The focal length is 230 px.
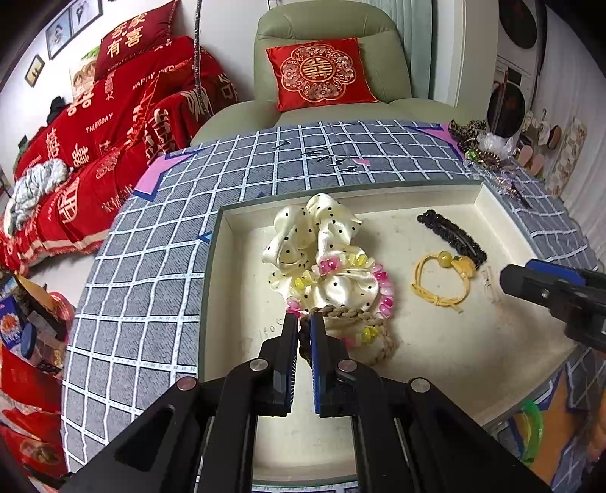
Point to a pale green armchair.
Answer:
(329, 22)

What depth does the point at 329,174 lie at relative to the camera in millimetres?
275

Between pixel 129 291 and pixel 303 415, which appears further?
pixel 129 291

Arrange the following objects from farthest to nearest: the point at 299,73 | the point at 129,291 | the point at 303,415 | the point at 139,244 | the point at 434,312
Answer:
1. the point at 299,73
2. the point at 139,244
3. the point at 129,291
4. the point at 434,312
5. the point at 303,415

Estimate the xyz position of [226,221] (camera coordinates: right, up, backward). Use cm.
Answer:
(-7.2, 3.4, -20.2)

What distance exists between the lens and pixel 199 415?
2.10 inches

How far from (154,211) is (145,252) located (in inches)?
3.08

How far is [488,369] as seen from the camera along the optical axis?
121mm

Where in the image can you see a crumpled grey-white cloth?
(34, 186)

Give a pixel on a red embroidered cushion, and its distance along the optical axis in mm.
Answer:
(318,72), 721 mm

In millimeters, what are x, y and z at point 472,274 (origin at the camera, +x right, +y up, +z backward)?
(136, -12, -156)

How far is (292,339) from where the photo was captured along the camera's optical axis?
0.297ft

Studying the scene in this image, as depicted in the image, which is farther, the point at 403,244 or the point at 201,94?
the point at 201,94

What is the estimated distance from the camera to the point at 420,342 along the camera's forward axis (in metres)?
0.143

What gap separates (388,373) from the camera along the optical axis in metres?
0.134

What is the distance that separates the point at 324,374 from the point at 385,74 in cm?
121.4

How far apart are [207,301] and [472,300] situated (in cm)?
20.4

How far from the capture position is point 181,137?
671 millimetres

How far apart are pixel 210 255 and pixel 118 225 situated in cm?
22.7

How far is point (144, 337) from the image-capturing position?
6.36 inches
